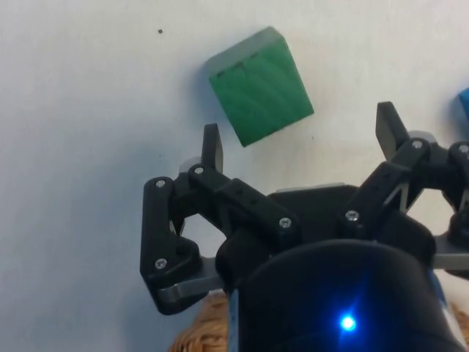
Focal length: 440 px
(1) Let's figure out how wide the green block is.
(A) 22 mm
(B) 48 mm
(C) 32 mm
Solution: B
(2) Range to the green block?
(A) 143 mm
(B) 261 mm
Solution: B
